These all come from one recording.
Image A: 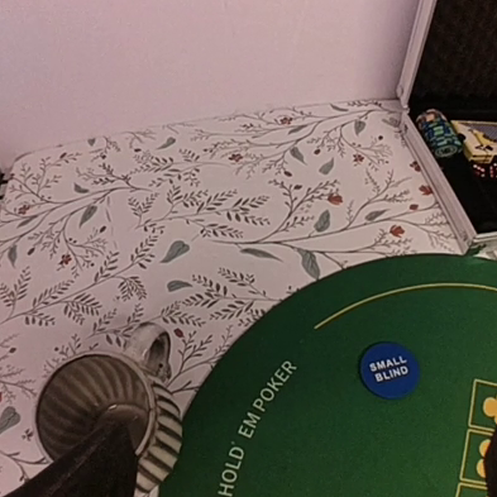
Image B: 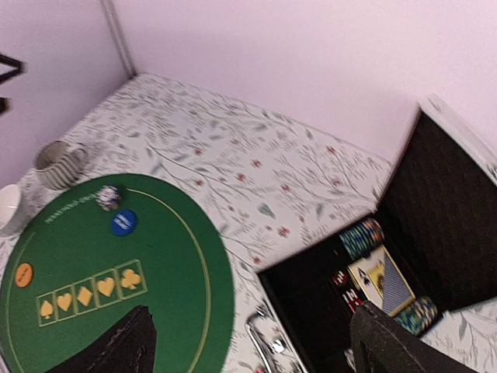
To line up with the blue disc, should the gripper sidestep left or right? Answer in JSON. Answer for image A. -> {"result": "right"}
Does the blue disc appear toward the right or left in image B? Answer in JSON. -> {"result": "left"}
